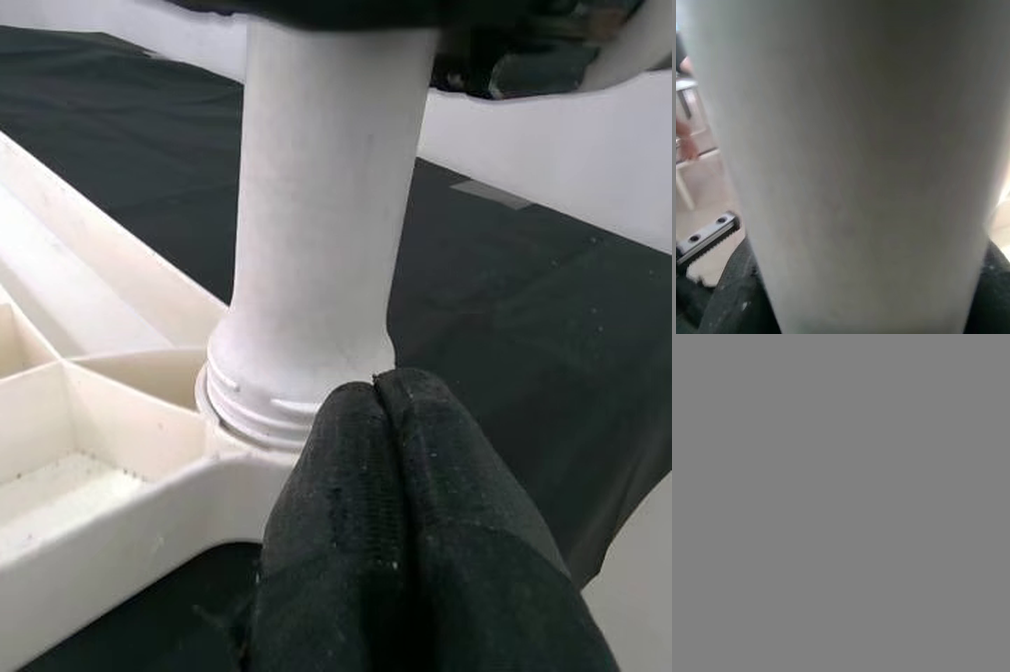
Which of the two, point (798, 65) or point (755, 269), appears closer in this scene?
point (798, 65)

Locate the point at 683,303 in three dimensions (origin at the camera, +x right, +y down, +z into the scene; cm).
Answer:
(-7.5, 6.4, 12.8)

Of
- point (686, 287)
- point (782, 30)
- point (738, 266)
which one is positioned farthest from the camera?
point (686, 287)

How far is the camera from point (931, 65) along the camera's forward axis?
3.8cm

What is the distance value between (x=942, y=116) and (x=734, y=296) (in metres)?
0.06

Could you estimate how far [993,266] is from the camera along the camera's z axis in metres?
0.07

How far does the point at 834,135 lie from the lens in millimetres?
43

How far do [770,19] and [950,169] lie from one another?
3.4 cm

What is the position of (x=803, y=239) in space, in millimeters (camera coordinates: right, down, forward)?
(-8, 14, 53)

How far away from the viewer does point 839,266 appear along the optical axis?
54 mm

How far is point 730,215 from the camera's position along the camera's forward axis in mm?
170

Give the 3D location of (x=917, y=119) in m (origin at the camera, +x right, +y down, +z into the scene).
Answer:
(0.011, -0.007, 0.041)

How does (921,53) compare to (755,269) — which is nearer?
(921,53)

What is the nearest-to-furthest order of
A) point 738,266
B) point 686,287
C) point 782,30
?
point 782,30 < point 738,266 < point 686,287

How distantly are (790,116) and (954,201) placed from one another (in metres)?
0.03

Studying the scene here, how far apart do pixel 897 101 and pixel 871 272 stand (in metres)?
0.03

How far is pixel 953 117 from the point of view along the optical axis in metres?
0.04

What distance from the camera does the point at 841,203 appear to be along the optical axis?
48mm

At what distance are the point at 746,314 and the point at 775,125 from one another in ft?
0.14

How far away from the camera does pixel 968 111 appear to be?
1.65 inches

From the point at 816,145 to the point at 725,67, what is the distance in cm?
1.9

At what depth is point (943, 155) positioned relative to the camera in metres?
0.04

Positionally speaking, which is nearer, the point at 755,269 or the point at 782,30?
the point at 782,30
